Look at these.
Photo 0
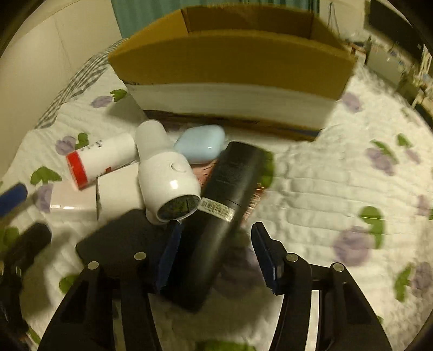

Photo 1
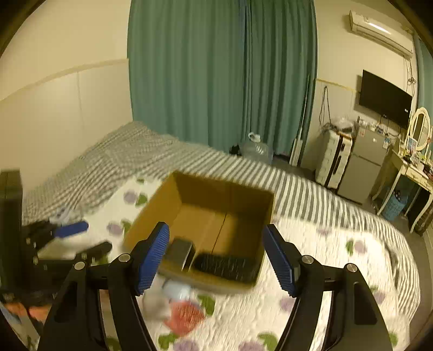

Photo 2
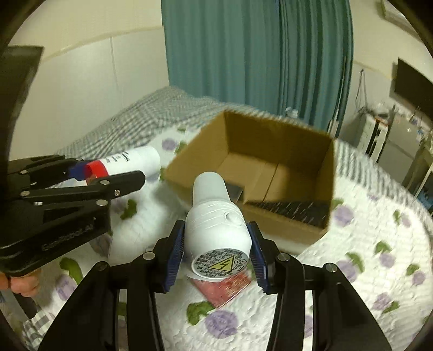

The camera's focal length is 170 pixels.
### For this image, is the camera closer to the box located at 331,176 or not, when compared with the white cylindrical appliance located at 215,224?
no

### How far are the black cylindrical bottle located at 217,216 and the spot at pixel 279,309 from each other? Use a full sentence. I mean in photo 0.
The black cylindrical bottle located at 217,216 and the spot at pixel 279,309 sit about 8.5 centimeters from each other.

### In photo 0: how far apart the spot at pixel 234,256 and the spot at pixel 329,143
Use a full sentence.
The spot at pixel 234,256 and the spot at pixel 329,143 are 15.2 centimeters apart.

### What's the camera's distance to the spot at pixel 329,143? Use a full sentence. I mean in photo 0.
From the lens, the spot at pixel 329,143 is about 15.0 centimeters away.

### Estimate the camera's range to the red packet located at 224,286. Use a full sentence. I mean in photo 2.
The estimated depth of the red packet located at 224,286 from the camera is 20.0 centimeters.

